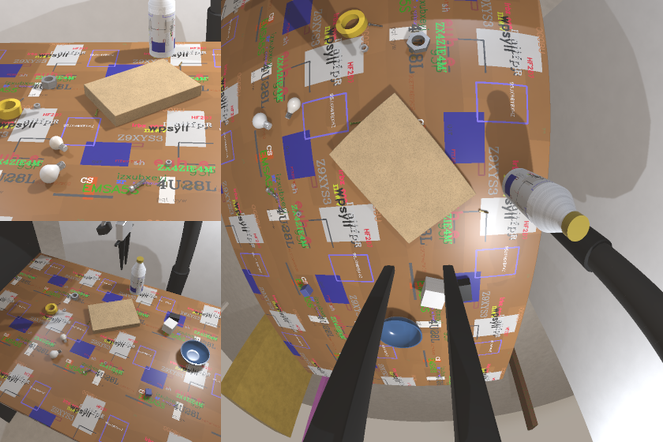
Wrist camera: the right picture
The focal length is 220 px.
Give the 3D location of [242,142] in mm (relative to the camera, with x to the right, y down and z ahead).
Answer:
(-420, -165, 308)

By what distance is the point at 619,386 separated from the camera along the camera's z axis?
1.079 ft

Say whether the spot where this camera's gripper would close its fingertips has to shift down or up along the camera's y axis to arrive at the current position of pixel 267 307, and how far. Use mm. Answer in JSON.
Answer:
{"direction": "down", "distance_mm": 231}

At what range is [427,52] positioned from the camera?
28.0cm

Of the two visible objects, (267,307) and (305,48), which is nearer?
(305,48)

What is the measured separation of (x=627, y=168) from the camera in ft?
1.268

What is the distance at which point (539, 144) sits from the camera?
0.344 m

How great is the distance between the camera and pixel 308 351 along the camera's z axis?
558 mm

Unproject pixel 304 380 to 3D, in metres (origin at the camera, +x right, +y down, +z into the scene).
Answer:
(-1.348, 1.573, 1.465)

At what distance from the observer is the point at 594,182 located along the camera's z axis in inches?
20.81

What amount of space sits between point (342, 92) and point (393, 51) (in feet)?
0.355

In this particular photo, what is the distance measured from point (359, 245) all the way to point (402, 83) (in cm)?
30.4

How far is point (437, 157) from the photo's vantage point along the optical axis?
32.4 centimetres

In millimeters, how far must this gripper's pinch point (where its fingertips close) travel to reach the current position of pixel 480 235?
291

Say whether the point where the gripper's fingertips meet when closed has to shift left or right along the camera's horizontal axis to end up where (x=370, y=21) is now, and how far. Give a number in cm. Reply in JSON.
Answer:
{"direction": "left", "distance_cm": 10.8}

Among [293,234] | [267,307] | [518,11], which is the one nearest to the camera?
[518,11]

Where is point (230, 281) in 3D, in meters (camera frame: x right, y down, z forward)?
(-2.301, 0.667, 1.547)

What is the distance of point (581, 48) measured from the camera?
425mm

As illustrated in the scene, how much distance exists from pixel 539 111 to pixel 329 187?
0.395 meters

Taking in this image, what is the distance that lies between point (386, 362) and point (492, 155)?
0.634 m

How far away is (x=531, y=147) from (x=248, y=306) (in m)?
2.899

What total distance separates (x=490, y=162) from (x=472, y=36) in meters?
0.223

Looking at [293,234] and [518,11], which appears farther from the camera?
[293,234]

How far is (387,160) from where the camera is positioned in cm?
32.2

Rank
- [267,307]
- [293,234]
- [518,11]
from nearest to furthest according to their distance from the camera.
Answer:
[518,11]
[293,234]
[267,307]

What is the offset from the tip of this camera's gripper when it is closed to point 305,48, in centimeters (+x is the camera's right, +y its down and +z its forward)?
(-23.0, -33.7, 12.7)
